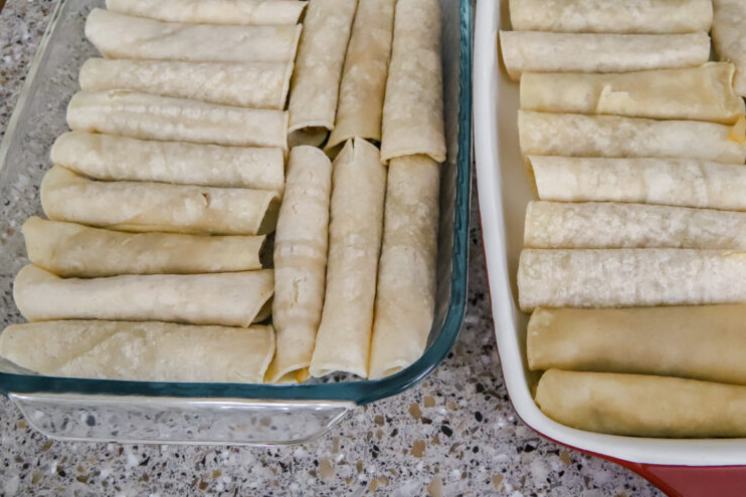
Based on the photo, the length of the glass dish handle seen at (x=179, y=418) is estimated at 170 millimeters.
A straight line from the pale tortilla roll seen at (x=139, y=350) to the glass dish handle seen at (x=179, y=418) would be 44 millimeters long.
The camera sees the glass dish handle seen at (x=179, y=418) at a depth of 475 millimeters.
